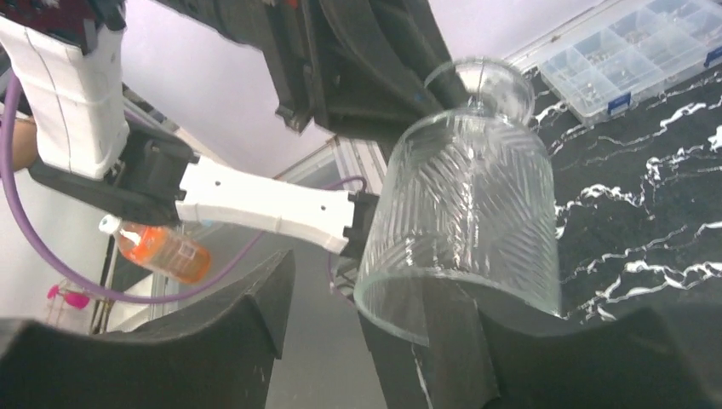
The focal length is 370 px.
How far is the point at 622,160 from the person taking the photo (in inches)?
18.52

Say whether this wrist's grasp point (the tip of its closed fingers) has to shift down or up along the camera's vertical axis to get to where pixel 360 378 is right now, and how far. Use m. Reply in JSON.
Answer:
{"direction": "down", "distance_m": 0.212}

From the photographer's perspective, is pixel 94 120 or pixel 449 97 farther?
pixel 94 120

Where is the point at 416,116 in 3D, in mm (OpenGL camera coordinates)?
(27, 45, -182)

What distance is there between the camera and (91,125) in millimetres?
295

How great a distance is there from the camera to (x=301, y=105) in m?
0.194

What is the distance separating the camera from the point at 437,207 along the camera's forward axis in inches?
4.89

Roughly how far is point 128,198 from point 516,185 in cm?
38.1

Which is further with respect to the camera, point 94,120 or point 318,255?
point 318,255

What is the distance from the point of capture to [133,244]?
0.646 m

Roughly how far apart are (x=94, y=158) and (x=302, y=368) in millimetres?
387

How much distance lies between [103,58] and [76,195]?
0.190 metres

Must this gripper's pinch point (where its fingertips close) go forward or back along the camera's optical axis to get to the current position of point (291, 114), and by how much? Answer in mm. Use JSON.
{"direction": "forward", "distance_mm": 46}

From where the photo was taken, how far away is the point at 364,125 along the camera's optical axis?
0.673 feet

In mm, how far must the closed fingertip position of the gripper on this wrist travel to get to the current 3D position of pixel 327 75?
83

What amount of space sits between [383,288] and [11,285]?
8.010 feet

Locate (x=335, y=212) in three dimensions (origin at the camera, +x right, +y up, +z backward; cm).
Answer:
(-3.1, -0.5, -43.7)

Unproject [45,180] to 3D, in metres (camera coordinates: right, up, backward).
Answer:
(-0.297, 0.026, -0.343)

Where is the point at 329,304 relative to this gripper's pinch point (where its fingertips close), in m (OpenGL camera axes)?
(-0.042, -0.133, -0.429)

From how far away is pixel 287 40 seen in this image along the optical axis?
0.531 feet

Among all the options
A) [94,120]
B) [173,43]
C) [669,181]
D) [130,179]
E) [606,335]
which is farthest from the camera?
[173,43]

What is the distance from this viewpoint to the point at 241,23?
17.0 cm

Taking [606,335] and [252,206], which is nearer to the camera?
[606,335]

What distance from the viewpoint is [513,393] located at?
0.204ft

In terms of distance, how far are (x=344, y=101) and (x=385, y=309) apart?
0.355 feet

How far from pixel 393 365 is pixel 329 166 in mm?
398

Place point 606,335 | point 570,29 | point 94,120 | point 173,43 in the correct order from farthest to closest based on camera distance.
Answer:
1. point 570,29
2. point 173,43
3. point 94,120
4. point 606,335
